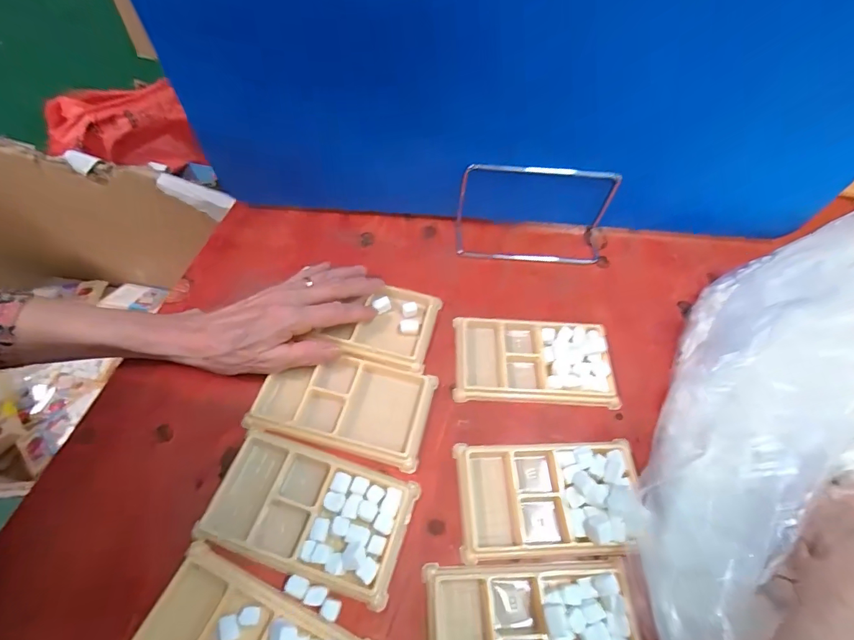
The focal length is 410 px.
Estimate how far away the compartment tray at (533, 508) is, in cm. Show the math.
Edges: (457, 487), (637, 478)
Physical span ≈ 13.2 cm
Apparent span = √((637 - 457)² + (487 - 478)²) = 180 px
Distance from the camera = focal length × physical span / apparent span = 410 × 13.2 / 180 = 30.1 cm
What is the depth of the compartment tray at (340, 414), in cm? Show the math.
Edges: (261, 386), (425, 428)
Physical span ≈ 13.6 cm
Apparent span = √((425 - 261)² + (428 - 386)²) = 169 px
Distance from the camera = focal length × physical span / apparent span = 410 × 13.6 / 169 = 33.0 cm
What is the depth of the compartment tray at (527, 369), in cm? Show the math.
Edges: (455, 361), (612, 368)
Physical span ≈ 13.7 cm
Apparent span = √((612 - 455)² + (368 - 361)²) = 157 px
Distance from the camera = focal length × physical span / apparent span = 410 × 13.7 / 157 = 35.8 cm
